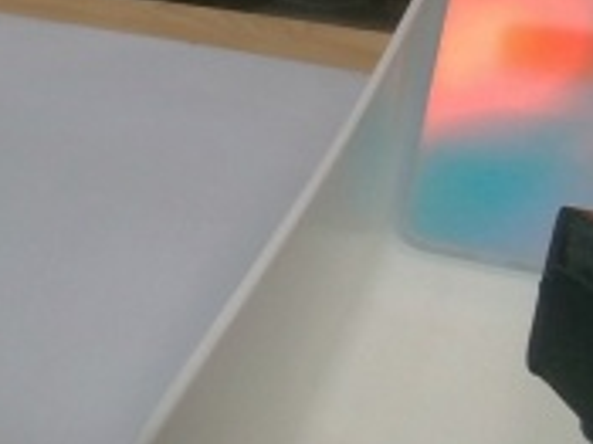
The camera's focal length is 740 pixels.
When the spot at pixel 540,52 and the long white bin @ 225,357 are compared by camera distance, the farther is the spot at pixel 540,52.
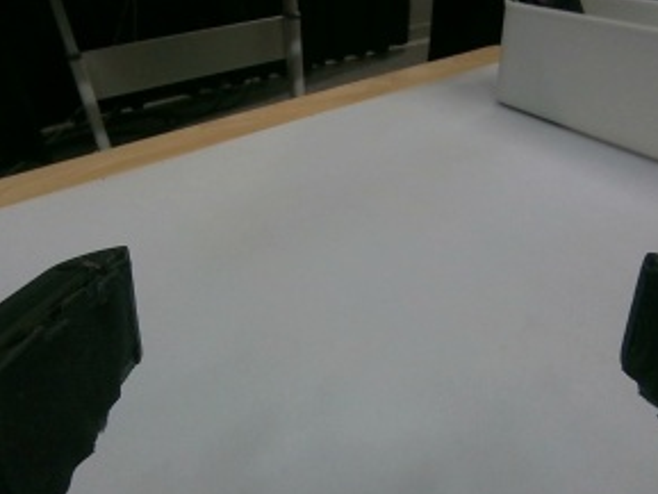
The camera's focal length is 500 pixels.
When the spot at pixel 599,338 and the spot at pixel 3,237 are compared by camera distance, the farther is the spot at pixel 3,237.
